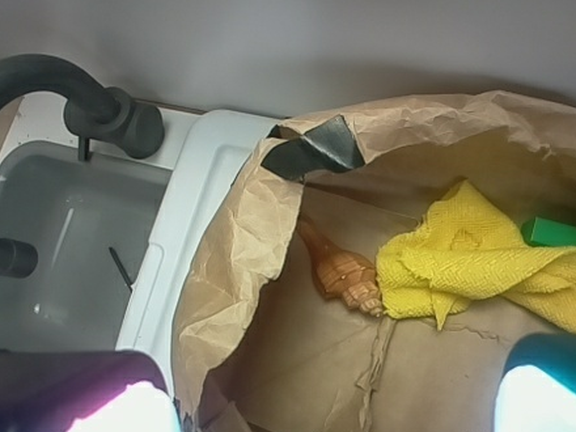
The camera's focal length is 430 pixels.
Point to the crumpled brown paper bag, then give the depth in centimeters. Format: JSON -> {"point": [242, 299], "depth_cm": 16.5}
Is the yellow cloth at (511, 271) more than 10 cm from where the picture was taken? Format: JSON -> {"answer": true}
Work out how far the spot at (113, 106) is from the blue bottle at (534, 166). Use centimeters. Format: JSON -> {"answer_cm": null}
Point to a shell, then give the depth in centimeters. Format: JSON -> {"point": [339, 271], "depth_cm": 25.0}
